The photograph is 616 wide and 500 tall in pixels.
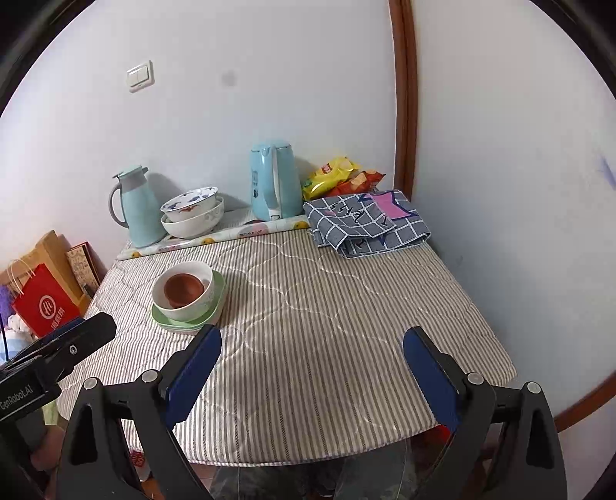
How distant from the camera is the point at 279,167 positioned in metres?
0.553

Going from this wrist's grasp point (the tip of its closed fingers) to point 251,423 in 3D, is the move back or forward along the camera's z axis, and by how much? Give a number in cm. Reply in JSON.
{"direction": "forward", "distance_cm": 12.1}

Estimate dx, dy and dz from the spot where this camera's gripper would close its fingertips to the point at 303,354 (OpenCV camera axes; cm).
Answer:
(-1.5, 10.0, 20.4)

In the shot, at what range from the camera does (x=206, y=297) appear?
13.74 inches

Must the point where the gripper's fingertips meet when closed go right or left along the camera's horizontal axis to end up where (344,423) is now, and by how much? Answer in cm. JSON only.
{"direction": "right", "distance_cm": 3.9}

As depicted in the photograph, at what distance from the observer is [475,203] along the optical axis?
0.462 metres

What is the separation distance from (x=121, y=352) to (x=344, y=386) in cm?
41.6

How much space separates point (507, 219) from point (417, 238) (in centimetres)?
22.2

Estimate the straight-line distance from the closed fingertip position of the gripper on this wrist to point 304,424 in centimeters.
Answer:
21.1

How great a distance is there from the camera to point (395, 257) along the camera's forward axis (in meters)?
0.499

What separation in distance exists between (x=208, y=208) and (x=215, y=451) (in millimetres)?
554

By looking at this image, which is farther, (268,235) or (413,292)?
(268,235)

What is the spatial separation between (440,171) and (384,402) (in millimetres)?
604

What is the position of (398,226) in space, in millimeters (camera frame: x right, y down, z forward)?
(203, -85, 534)

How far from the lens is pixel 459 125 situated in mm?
432

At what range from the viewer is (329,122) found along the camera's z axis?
2.061ft

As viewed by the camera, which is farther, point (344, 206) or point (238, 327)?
point (344, 206)

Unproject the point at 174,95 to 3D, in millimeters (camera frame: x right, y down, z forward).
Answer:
(-408, -490, 476)

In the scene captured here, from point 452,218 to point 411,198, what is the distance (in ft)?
0.767

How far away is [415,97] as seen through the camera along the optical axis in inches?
21.56

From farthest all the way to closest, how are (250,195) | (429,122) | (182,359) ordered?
(250,195)
(429,122)
(182,359)

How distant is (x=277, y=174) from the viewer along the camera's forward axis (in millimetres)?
552

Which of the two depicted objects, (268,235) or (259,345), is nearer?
(259,345)

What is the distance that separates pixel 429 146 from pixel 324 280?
51.8 centimetres

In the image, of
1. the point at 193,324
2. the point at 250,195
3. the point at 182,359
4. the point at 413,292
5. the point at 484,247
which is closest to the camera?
the point at 182,359

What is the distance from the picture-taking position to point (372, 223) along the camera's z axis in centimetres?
54.2

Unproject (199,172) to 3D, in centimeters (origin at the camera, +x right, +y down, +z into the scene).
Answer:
(-35.5, -28.0, 64.0)
